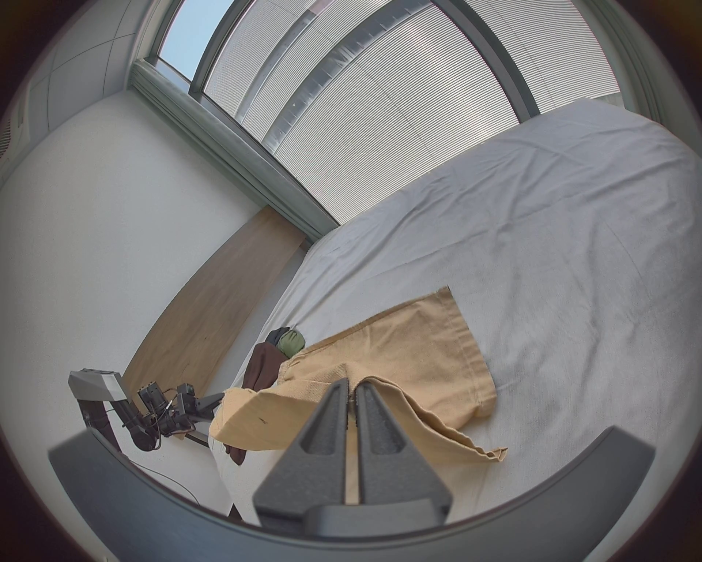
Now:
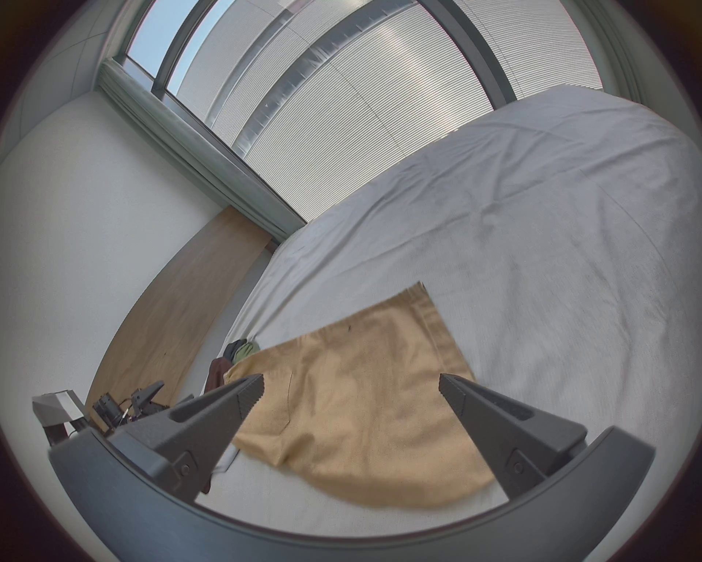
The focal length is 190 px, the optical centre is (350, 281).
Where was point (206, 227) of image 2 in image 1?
[246, 225]
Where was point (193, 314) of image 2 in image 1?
[233, 304]
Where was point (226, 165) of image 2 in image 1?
[265, 168]
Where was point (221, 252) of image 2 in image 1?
[260, 248]
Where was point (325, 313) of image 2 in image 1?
[366, 306]
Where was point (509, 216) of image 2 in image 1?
[519, 236]
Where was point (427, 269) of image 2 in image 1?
[451, 275]
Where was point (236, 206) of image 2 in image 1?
[273, 206]
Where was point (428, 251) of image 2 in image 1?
[453, 260]
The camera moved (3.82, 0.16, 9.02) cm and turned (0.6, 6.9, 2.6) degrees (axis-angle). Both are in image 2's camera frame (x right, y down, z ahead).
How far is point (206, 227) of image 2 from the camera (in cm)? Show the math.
Same point in image 1: (246, 225)
Lens distortion: too large to triangulate
Depth ≈ 96.9 cm
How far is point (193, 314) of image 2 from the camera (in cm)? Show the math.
Same point in image 1: (233, 304)
Lens distortion: too large to triangulate
Depth ≈ 78.0 cm
